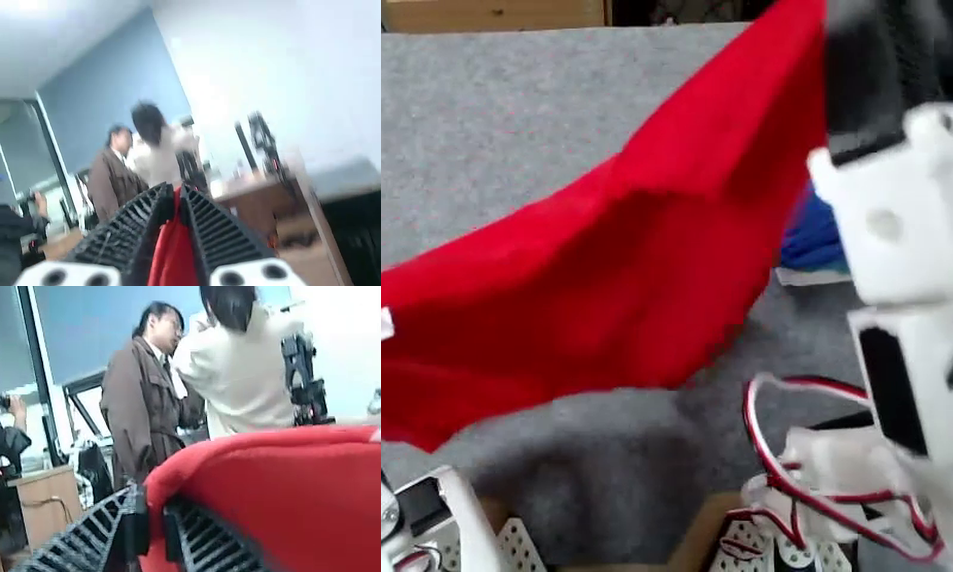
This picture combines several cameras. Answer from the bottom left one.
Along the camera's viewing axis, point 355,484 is 146 millimeters out.
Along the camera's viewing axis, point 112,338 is 2666 millimeters out.
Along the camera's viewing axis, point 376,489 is 146 millimeters out.
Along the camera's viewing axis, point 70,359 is 2855 millimeters out.
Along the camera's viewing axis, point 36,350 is 2974 millimeters out.
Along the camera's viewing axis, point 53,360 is 2930 millimeters out.
